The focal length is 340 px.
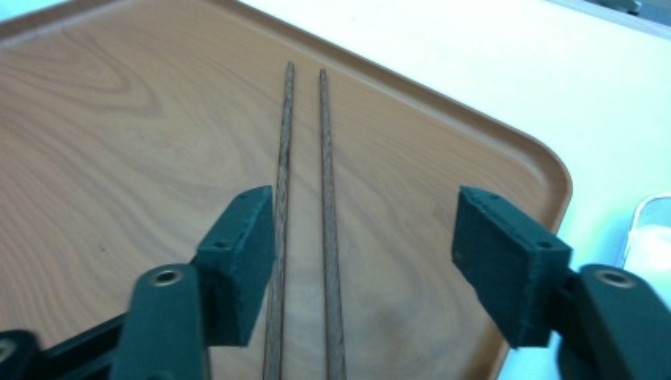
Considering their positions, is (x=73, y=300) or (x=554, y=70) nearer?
(x=73, y=300)

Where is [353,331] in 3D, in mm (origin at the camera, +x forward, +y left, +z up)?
(139, -8, -57)

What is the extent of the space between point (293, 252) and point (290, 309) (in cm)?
2.6

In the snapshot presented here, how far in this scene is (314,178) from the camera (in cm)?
18.8

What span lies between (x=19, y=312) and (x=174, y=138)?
10.7 centimetres

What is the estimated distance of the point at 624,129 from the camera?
231 millimetres

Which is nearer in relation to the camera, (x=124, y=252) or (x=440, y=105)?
(x=124, y=252)

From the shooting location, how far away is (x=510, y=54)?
0.28m

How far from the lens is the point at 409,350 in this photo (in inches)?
5.35

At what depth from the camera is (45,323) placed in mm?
136

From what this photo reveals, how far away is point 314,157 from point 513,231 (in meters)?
0.14

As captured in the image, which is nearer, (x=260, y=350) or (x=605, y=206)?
(x=260, y=350)

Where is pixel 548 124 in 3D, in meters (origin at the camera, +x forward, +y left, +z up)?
(0.231, -0.145, 0.045)

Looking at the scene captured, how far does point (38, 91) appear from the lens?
0.729 feet

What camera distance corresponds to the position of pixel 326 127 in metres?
0.21

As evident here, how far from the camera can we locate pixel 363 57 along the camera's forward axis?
0.805ft

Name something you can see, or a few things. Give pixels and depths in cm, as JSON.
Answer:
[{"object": "wooden tray", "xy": [119, 143], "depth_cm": 19.7}]

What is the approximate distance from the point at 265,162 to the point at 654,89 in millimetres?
299
